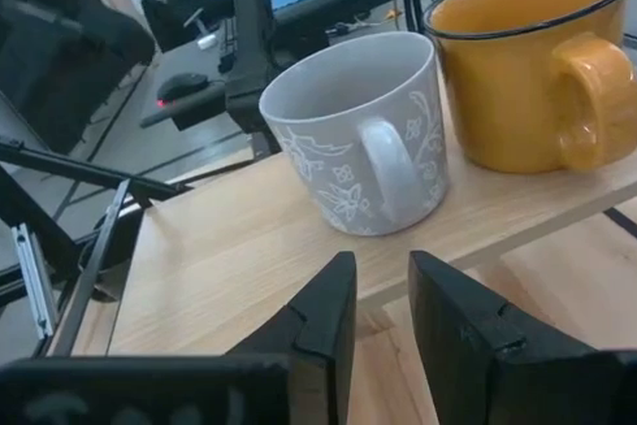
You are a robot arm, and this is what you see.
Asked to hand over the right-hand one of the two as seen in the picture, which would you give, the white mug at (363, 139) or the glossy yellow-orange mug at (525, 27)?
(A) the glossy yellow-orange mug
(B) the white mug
(A)
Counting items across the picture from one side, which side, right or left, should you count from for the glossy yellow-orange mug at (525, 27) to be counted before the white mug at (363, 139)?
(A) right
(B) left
(A)
